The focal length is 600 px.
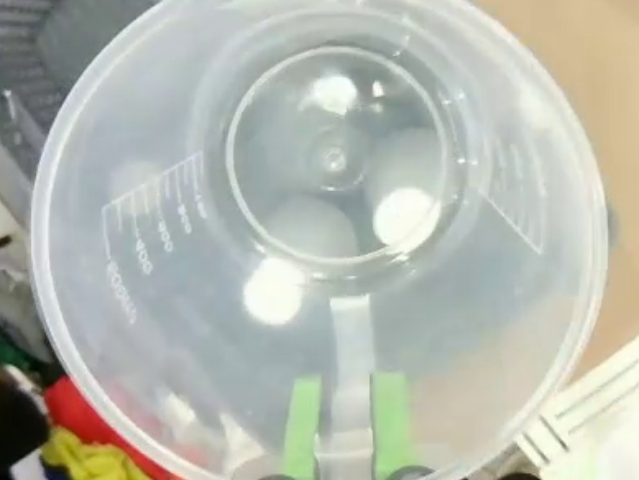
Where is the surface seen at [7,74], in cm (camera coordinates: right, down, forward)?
(-27.0, -14.5, 45.7)

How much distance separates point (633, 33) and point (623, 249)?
0.182 metres

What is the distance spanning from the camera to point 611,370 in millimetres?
638

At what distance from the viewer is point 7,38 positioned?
472 millimetres

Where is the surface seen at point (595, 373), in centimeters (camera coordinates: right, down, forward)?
(32.7, 15.6, 64.4)

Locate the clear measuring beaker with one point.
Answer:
(319, 203)

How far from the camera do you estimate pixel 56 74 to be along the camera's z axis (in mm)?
515

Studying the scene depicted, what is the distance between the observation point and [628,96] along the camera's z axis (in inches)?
17.20

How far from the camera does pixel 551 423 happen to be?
2.212ft

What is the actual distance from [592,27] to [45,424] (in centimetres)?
149.3

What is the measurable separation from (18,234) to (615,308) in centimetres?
163.7

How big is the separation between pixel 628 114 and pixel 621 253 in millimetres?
120

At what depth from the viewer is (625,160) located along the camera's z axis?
17.80 inches

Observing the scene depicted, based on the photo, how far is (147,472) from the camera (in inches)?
56.70

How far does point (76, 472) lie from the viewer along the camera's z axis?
1.471 metres
